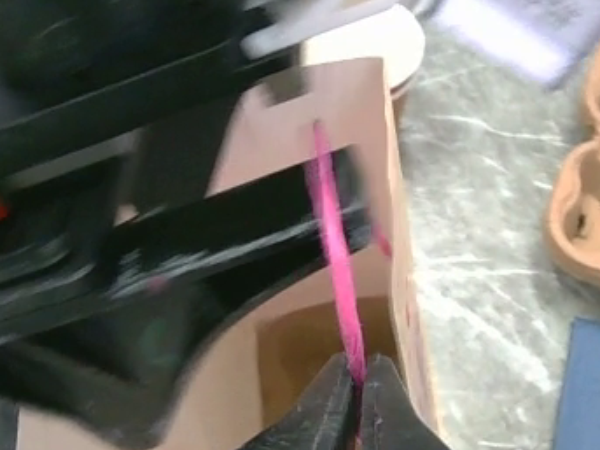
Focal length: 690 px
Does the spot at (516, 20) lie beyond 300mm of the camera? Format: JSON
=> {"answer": false}
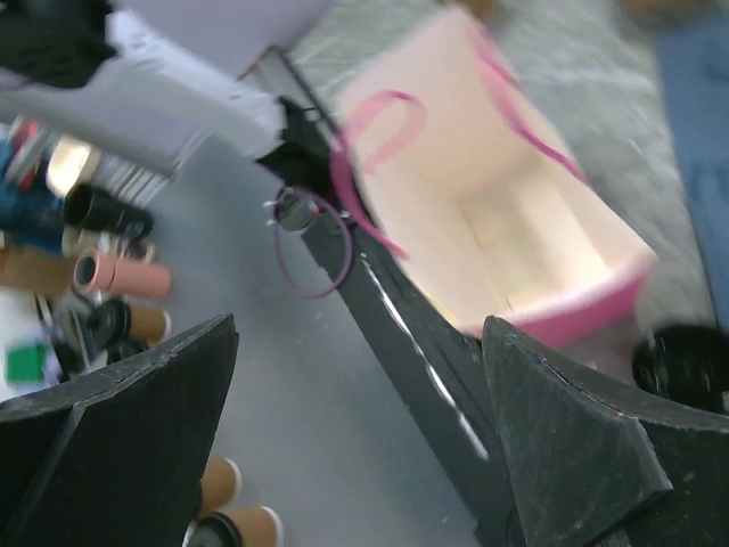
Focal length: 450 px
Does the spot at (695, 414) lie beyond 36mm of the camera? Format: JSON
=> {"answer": true}
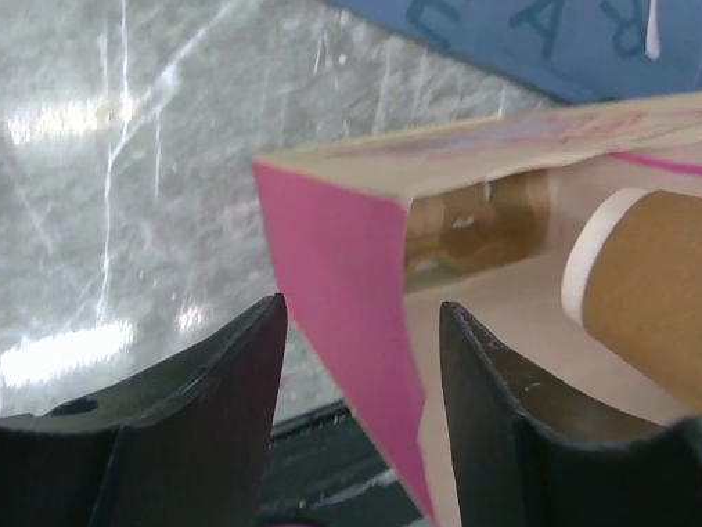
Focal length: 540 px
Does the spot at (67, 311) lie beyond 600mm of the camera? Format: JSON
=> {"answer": false}
